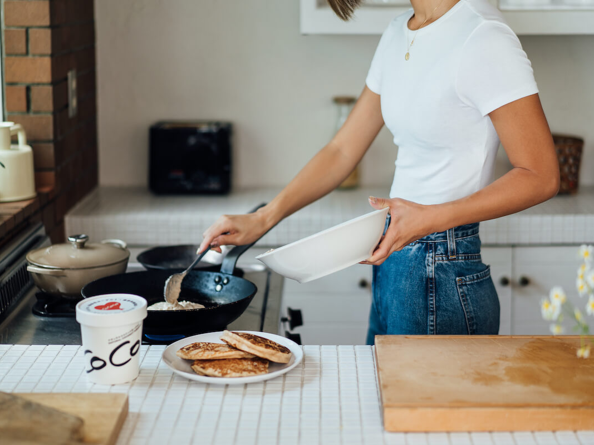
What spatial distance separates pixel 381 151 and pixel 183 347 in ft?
5.61

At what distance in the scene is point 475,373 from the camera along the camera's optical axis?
981 mm

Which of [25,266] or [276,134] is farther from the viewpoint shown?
[276,134]

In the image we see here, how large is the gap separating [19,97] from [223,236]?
94cm

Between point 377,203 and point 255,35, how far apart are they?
1653mm

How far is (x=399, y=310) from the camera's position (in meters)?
1.40

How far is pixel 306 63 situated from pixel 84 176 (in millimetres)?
921

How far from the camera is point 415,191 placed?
54.7 inches

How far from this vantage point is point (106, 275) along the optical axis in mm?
1421

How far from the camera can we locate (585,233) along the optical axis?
7.27ft

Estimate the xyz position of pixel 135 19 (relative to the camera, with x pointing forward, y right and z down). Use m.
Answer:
(2.58, -0.60, -0.76)

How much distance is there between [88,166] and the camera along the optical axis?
2.51 metres

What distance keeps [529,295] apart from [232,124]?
1.24 m

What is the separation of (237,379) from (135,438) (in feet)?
0.60

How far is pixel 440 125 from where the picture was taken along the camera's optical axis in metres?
1.30

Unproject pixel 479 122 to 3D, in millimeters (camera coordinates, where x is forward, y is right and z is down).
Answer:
(1281, 339, -185)

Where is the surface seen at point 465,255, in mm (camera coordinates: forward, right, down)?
(1355, 330, 65)

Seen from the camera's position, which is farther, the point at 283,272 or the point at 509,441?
the point at 283,272

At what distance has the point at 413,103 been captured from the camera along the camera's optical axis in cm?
133

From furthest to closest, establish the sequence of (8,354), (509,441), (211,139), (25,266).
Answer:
1. (211,139)
2. (25,266)
3. (8,354)
4. (509,441)

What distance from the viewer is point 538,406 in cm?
88

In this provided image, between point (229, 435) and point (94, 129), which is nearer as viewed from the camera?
point (229, 435)

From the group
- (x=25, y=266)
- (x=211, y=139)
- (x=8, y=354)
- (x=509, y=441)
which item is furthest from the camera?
(x=211, y=139)
